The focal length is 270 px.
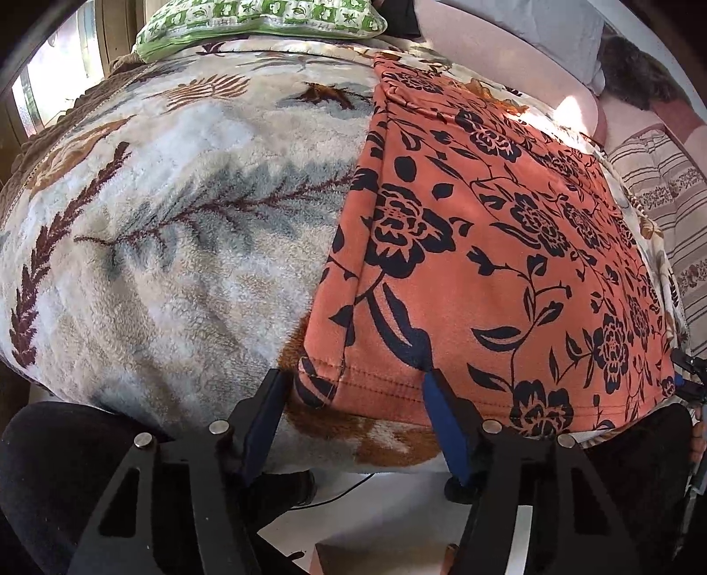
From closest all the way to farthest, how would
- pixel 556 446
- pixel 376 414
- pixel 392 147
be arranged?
pixel 556 446, pixel 376 414, pixel 392 147

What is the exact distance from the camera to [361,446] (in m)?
0.123

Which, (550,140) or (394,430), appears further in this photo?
(550,140)

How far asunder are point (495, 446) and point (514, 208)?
0.194 meters

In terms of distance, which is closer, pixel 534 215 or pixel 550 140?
pixel 534 215

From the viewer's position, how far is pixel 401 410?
0.377ft

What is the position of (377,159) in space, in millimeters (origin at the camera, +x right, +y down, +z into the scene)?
(17, -99, 167)

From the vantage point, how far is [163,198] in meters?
0.127

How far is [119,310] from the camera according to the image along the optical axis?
0.100 m

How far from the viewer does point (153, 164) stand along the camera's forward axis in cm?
13.7

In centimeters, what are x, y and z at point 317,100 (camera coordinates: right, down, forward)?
(-3.6, -20.3, 21.4)

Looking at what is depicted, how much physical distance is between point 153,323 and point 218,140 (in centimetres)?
13.3

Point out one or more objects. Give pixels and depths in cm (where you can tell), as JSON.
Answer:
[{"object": "green patterned pillow", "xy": [260, 21]}, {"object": "striped cushion", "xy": [662, 194]}, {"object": "fleece leaf-pattern blanket", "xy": [177, 230], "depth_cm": 12.0}]

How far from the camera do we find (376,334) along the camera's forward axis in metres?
0.124

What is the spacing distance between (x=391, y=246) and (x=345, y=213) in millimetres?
30

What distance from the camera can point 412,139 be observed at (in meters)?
0.193

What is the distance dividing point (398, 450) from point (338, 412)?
0.134 ft

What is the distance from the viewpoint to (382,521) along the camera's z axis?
1.416ft
